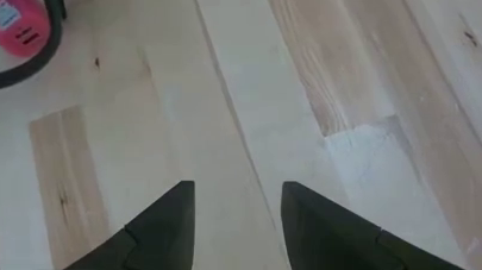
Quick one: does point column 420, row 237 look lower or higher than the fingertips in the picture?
In the picture, point column 420, row 237 appears lower than the fingertips.

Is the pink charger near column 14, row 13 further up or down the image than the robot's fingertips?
The pink charger near column 14, row 13 is further up in the image.

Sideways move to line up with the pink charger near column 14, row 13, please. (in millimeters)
It's 131 mm left.

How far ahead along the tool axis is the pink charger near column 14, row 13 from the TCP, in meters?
Around 0.159 m to go.

